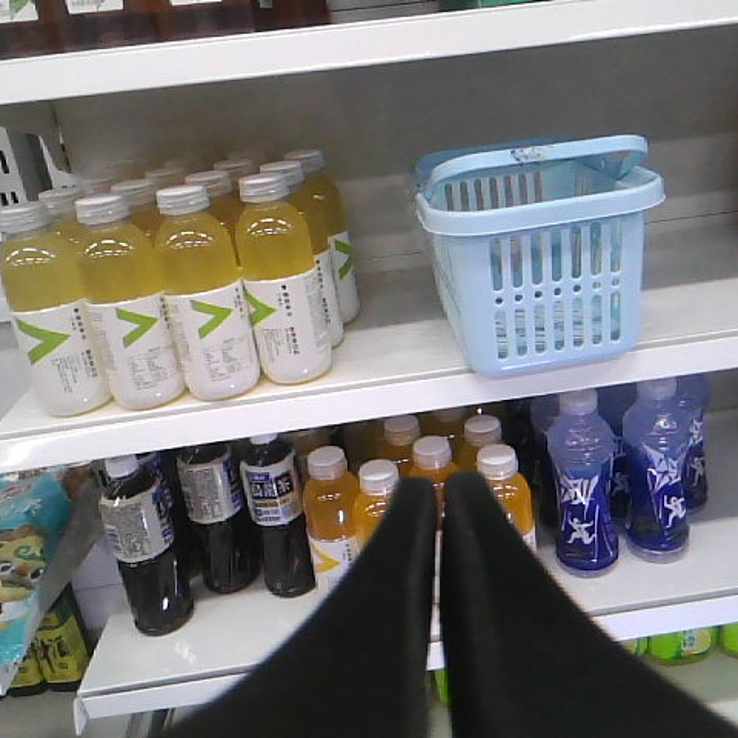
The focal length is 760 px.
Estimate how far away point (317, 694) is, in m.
0.063
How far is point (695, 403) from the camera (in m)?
0.859
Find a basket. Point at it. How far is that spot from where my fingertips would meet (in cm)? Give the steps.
Where the fingertips would meet: at (440, 528), depth ≈ 12.0 cm
Basket: at (541, 254), depth ≈ 60.6 cm
Ahead = object depth − fingertip depth = 60.6 − 12.0 = 48.6 cm
Right of the fingertips ≈ 8.2 cm
Down from the fingertips ≈ -9.8 cm
Straight-line distance = √(ahead² + right² + down²) = √(48.6² + 8.2² + (-9.8)²) = 50.3 cm
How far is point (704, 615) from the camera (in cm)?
80.5
